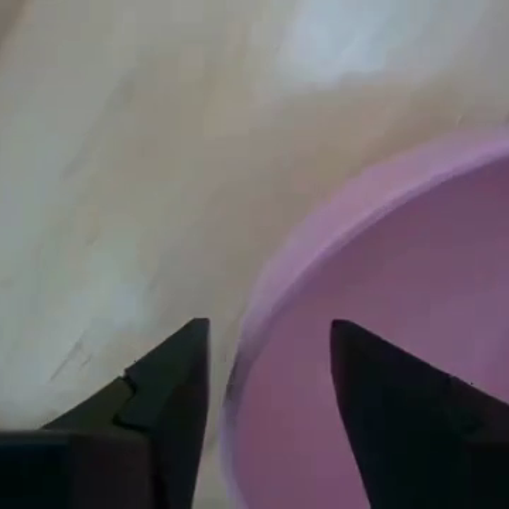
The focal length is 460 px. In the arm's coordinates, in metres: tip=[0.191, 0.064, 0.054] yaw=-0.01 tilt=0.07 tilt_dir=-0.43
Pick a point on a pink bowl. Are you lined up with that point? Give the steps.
Pink bowl: pixel (491, 249)
Spot straight below the gripper: (248, 248)
Error right in the picture ≈ 0.073 m
Error up in the picture ≈ 0.009 m
Picture right, in the arm's axes = (cos(yaw), sin(yaw)) = (cos(-0.01), sin(-0.01)) = (1.000, -0.010)
Picture up, in the arm's axes = (-sin(yaw), cos(yaw)) = (0.010, 1.000)
Move = error right * picture right + error up * picture up = 0.073 * (1.000, -0.010) + 0.009 * (0.010, 1.000) = (0.073, 0.008) m
Goal = tip + move = (0.191, 0.064) + (0.073, 0.008) = (0.264, 0.072) m
Distance to move = sqrt(0.073^2 + 0.008^2) = 0.073 m
Lined up (within 0.02 m)? 0.073 >= 0.02, so no
